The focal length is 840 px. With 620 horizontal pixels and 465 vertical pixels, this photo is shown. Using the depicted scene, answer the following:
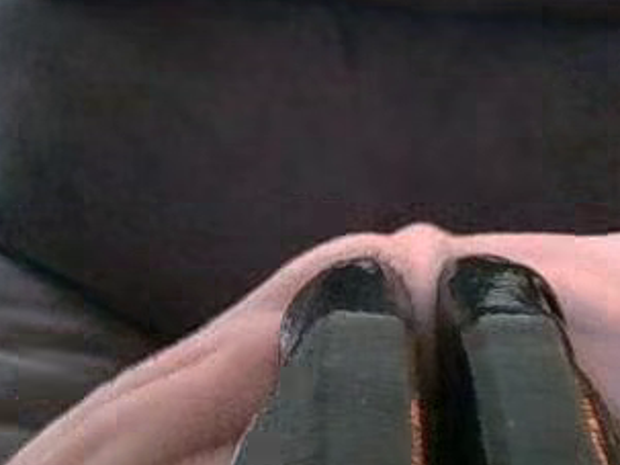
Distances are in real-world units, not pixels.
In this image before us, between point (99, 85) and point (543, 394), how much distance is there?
0.466 meters

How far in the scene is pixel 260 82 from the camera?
50.3 cm

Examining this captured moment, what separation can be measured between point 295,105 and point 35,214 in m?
0.171

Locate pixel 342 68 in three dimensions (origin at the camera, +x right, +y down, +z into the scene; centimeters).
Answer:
(2.1, -10.1, 50.7)

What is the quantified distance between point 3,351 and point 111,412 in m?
0.407

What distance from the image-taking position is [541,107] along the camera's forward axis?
0.519 metres

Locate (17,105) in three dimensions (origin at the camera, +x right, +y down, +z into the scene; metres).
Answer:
(-0.172, -0.076, 0.500)

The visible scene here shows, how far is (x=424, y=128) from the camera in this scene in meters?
0.512

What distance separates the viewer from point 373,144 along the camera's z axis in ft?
1.672

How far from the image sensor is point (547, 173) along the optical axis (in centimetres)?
52.4

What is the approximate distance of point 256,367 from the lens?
10.1 cm

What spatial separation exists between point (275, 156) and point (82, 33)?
0.134 metres

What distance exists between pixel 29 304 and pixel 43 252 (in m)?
0.032

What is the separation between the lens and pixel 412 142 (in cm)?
51.2

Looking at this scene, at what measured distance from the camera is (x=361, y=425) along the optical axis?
0.063m

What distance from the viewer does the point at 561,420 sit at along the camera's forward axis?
0.062 m

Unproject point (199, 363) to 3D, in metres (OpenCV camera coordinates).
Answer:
(-0.014, 0.016, 0.105)

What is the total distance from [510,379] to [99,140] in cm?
45.9
